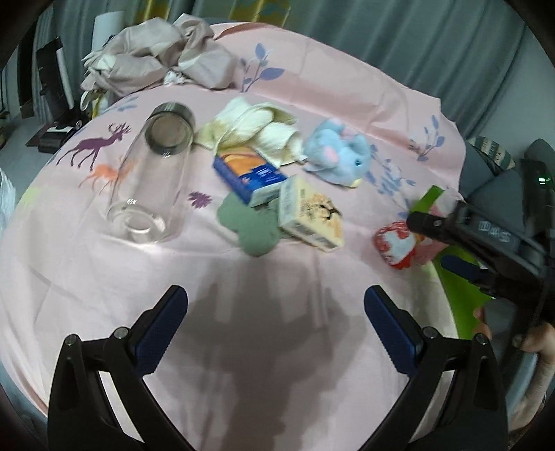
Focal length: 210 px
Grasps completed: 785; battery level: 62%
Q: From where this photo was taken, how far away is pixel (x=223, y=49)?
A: 13 in.
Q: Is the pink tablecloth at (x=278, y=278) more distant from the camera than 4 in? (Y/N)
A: Y.
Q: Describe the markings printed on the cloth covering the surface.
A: Coloured plant and animal-like motifs
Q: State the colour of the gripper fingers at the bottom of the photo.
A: Black
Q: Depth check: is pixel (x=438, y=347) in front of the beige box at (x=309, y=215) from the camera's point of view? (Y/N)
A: Y.
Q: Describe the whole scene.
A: A surface covered with a pale pink printed cloth holds a clear drinking glass lying on its side, small boxes, and several soft items, some of them bunched cloth. Black gripper fingers reach in from the bottom edge. On the right, a hand is holding a black tool-like device, with dark cushions and a grey-green curtain in the background.
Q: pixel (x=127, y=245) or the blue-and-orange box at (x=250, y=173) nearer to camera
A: Pixel (x=127, y=245).
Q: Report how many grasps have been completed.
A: 785 grasps have been completed.
